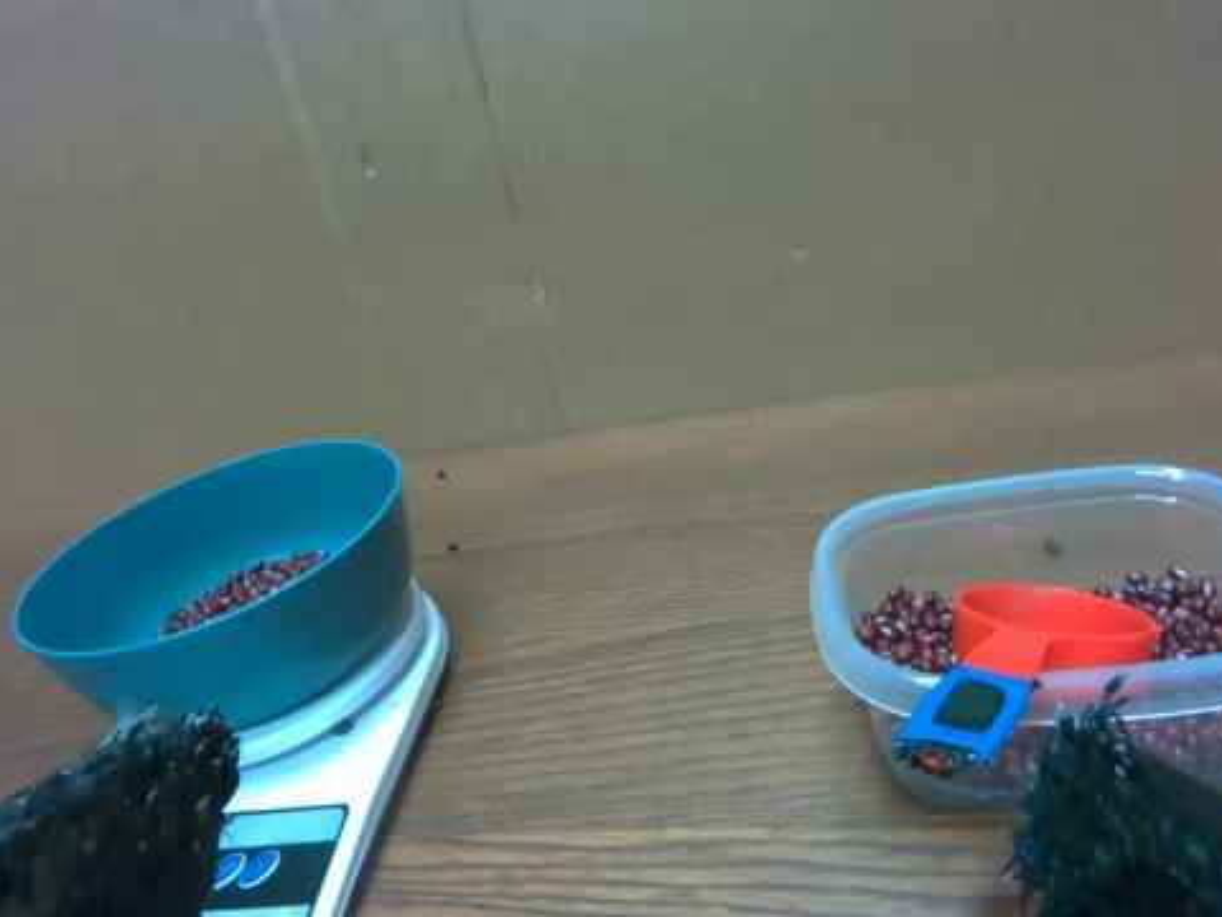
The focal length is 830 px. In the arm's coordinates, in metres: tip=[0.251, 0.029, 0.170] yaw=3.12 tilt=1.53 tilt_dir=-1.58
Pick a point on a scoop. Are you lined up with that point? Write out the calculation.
Scoop: pixel (1029, 627)
Spot straight below the gripper: below the picture
Offset right in the picture ≈ 0.108 m
Offset up in the picture ≈ 0.153 m
Picture right, in the arm's axes = (cos(yaw), sin(yaw)) = (cos(3.12), sin(3.12)) = (-1.000, 0.022)
Picture up, in the arm's axes = (-sin(yaw), cos(yaw)) = (-0.022, -1.000)
Move = offset right × picture right + offset up × picture up = 0.108 × (-1.000, 0.022) + 0.153 × (-0.022, -1.000) = (-0.111, -0.151) m
New position = tip + move = (0.251, 0.029) + (-0.111, -0.151) = (0.140, -0.122) m
Length of the move = √((-0.111)² + (-0.151)²) = 0.187 m
Lined up (within 0.02 m)? 0.187 ≥ 0.02, so no
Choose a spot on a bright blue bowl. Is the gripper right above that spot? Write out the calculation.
Bright blue bowl: pixel (304, 497)
Spot straight below the gripper: below the picture
Offset right in the picture ≈ -0.211 m
Offset up in the picture ≈ 0.319 m
Picture right, in the arm's axes = (cos(yaw), sin(yaw)) = (cos(3.12), sin(3.12)) = (-1.000, 0.022)
Picture up, in the arm's axes = (-sin(yaw), cos(yaw)) = (-0.022, -1.000)
Move = offset right × picture right + offset up × picture up = -0.211 × (-1.000, 0.022) + 0.319 × (-0.022, -1.000) = (0.204, -0.324) m
New position = tip + move = (0.251, 0.029) + (0.204, -0.324) = (0.455, -0.295) m
Length of the move = √(0.204² + (-0.324)²) = 0.383 m
Lined up (within 0.02 m)? 0.383 ≥ 0.02, so no
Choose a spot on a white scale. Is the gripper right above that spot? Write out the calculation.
White scale: pixel (327, 755)
Spot straight below the gripper: below the picture
Offset right in the picture ≈ -0.167 m
Offset up in the picture ≈ 0.179 m
Picture right, in the arm's axes = (cos(yaw), sin(yaw)) = (cos(3.12), sin(3.12)) = (-1.000, 0.022)
Picture up, in the arm's axes = (-sin(yaw), cos(yaw)) = (-0.022, -1.000)
Move = offset right × picture right + offset up × picture up = -0.167 × (-1.000, 0.022) + 0.179 × (-0.022, -1.000) = (0.163, -0.183) m
New position = tip + move = (0.251, 0.029) + (0.163, -0.183) = (0.414, -0.154) m
Length of the move = √(0.163² + (-0.183)²) = 0.245 m
Lined up (within 0.02 m)? 0.245 ≥ 0.02, so no
